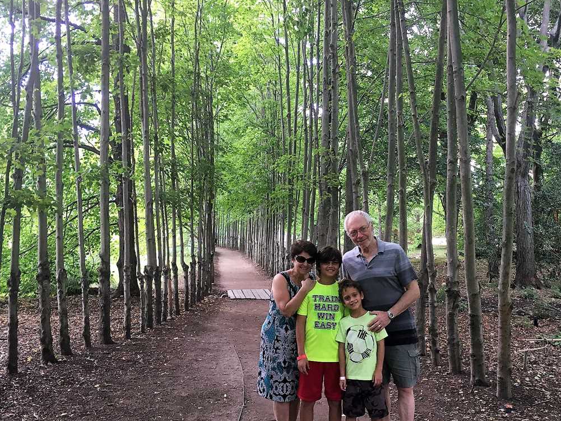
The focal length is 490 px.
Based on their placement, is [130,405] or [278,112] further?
[278,112]

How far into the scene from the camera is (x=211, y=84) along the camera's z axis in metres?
15.3

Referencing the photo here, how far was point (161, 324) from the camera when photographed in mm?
10571

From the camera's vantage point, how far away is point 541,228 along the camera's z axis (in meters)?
13.7

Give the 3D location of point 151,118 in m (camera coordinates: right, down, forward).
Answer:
(-3.19, -2.27, 12.23)

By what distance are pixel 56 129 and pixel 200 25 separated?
28.6 ft

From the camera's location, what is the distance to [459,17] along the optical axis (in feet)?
25.8

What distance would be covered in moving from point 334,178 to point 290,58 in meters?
10.9

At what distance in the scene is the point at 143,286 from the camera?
959 centimetres

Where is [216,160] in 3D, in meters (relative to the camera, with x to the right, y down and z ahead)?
(-2.33, -1.81, 17.84)

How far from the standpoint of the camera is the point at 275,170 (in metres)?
17.1

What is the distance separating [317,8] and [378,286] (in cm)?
886

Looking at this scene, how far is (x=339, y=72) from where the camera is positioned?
11167 millimetres

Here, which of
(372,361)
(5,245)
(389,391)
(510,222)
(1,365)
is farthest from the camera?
(5,245)

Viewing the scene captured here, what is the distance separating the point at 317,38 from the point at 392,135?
4.31 m

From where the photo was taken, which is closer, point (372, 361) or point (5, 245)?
point (372, 361)

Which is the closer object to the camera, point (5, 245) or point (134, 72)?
point (134, 72)

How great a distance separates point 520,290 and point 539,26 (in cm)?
738

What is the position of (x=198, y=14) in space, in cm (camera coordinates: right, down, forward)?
(-216, -519, 1302)

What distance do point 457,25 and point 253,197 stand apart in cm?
1461

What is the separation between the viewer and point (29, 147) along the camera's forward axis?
224 inches

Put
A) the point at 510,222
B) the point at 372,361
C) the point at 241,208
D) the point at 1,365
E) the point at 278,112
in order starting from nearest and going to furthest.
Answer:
the point at 372,361
the point at 510,222
the point at 1,365
the point at 278,112
the point at 241,208

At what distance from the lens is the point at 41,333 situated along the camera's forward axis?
22.4 feet
